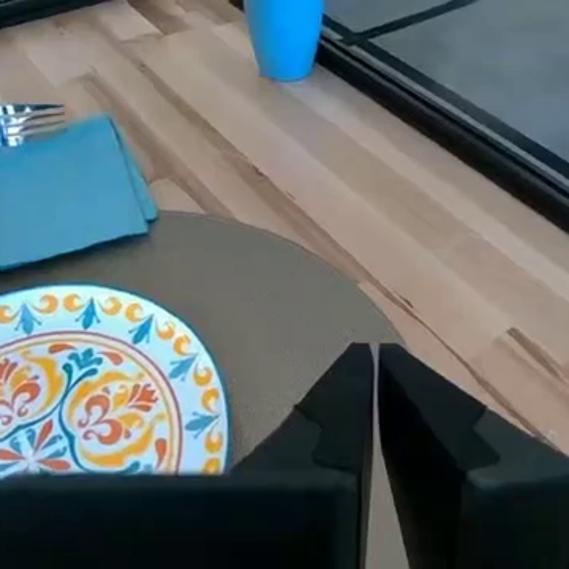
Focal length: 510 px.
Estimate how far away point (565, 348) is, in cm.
31.8
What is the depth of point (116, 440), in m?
0.26
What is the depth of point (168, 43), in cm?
53.7
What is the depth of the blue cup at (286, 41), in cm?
47.9
